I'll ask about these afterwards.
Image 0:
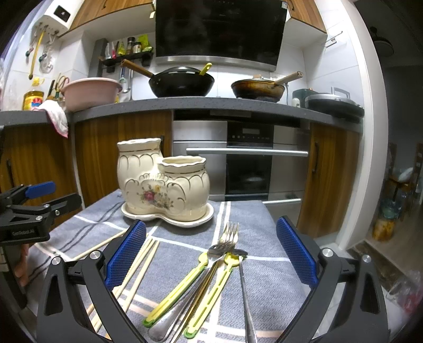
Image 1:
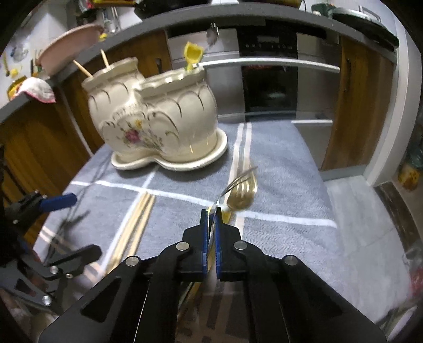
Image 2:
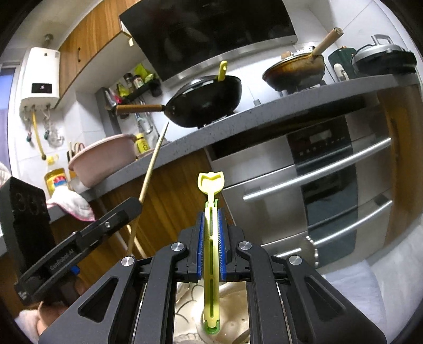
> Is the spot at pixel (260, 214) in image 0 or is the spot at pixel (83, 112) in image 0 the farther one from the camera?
the spot at pixel (83, 112) in image 0
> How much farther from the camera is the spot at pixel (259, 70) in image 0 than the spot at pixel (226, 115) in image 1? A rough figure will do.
21 in
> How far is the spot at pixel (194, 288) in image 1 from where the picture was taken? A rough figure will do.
4 in
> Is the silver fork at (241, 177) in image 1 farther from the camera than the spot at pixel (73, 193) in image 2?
no
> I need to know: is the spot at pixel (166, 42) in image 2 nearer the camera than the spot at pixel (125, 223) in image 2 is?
no
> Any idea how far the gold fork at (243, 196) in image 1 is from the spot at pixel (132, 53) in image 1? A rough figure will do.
20 in
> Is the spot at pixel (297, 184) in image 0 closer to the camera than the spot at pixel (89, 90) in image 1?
no
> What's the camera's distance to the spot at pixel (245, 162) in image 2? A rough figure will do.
16 in
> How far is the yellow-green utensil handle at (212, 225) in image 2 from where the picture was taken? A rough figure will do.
5 in
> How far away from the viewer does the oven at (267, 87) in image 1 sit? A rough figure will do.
18 in
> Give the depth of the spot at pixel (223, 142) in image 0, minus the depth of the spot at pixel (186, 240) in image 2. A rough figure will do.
20 in
